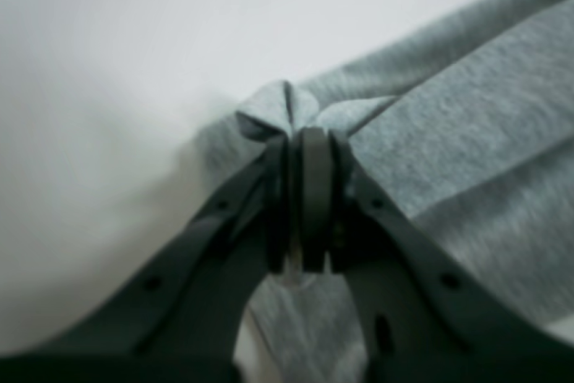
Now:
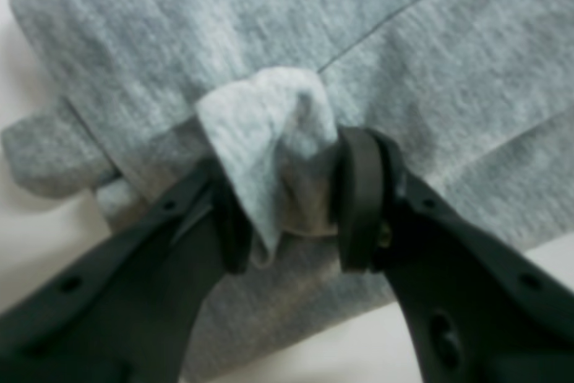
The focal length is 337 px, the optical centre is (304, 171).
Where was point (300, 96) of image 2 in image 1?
moved
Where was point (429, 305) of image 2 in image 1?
on the gripper
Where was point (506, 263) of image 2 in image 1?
on the gripper
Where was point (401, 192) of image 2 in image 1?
on the gripper
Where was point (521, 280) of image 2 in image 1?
on the gripper
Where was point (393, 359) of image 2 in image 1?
out of view
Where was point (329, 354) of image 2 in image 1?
out of view
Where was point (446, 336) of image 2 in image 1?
on the gripper
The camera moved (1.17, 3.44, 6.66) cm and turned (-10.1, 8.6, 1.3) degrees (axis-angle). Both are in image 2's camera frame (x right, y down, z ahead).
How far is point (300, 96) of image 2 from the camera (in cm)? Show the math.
Match in image 1: it moved, so can't triangulate
Depth: about 9.8 cm
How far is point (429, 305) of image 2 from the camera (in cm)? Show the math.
Match in image 1: it moves with the camera, so can't triangulate
Depth: about 8.0 cm
